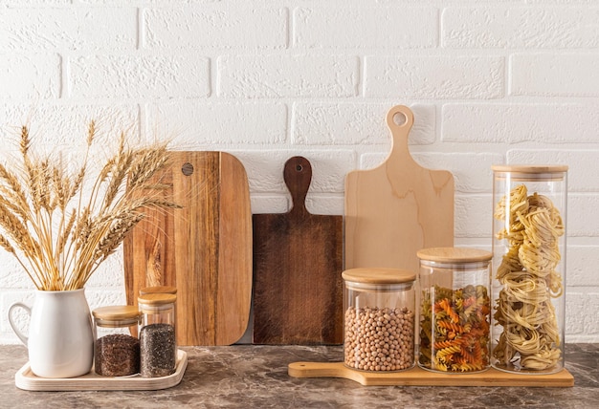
How big is the bamboo jar lid at (530,168) along its longest side, in cm? 10 cm
How big is the glass storage container at (529,267) along its longest side, in cm? 28 cm
How big is the wooden tray at (430,377) along its longest side, in cm? 38 cm
Can I get the width of the glass storage container at (529,267), in cm? 9 cm
How wide should I open the fingers to get around the white ceramic pitcher at (58,333), in cm? 11 cm
Looking at this photo, what's the depth of the glass storage container at (529,267), in cm? 150 cm
